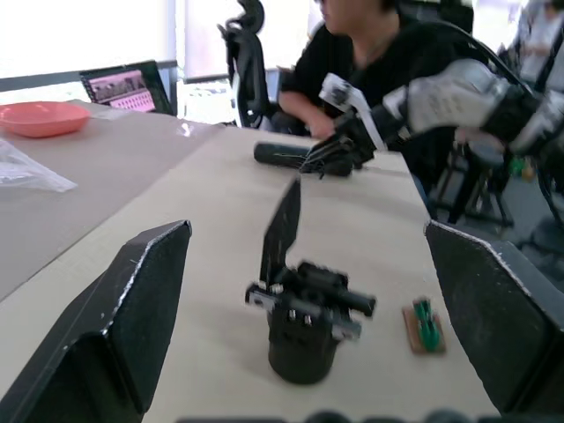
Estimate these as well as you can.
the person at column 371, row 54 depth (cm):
88.9
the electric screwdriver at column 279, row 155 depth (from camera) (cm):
60.1
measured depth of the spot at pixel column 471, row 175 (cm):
102.3
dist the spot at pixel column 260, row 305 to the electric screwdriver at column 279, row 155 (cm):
40.4
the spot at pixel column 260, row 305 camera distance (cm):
22.9
